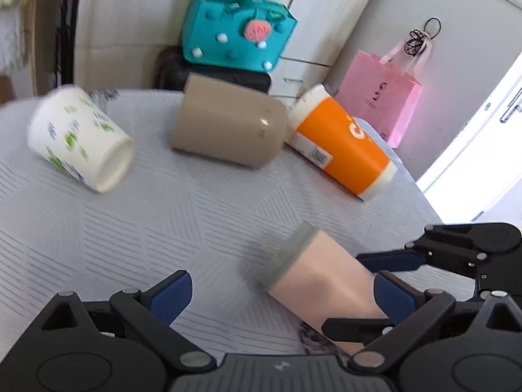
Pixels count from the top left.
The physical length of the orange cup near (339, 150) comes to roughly 13.8 centimeters.
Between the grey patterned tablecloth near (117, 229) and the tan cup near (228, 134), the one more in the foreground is the grey patterned tablecloth.
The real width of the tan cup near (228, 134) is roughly 7.4 centimeters.
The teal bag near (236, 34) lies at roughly 70.4 centimeters from the camera.
